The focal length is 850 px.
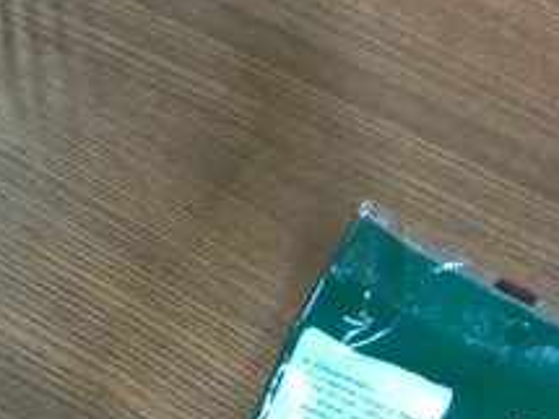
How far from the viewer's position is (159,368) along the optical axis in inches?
10.88

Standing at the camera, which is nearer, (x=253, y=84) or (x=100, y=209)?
(x=100, y=209)

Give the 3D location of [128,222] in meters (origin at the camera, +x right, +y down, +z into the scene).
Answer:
(-0.051, 0.004, 0.283)

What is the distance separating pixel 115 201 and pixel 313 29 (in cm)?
9.5

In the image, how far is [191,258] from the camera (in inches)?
11.27

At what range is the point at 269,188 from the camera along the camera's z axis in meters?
0.298

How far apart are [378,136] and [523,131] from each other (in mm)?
53

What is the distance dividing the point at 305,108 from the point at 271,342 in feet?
0.272

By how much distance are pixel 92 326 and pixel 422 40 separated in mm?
156

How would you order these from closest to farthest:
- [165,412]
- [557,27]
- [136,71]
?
[165,412] < [136,71] < [557,27]

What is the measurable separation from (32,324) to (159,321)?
0.140ft

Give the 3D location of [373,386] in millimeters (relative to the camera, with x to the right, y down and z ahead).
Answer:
(29, 57, 281)

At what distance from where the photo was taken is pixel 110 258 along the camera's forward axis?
28.0cm

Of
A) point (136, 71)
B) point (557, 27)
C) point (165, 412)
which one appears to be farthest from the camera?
point (557, 27)

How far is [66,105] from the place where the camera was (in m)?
0.287

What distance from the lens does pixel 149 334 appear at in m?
0.278

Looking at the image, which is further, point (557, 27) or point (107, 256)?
point (557, 27)

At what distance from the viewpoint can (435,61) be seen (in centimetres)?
32.2

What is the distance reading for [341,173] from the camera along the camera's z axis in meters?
0.305

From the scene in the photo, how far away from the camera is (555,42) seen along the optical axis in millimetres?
334

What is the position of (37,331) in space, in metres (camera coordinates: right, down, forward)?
(-0.080, 0.040, 0.269)

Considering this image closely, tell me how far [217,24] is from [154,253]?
0.085 metres

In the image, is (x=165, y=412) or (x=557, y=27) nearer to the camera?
(x=165, y=412)
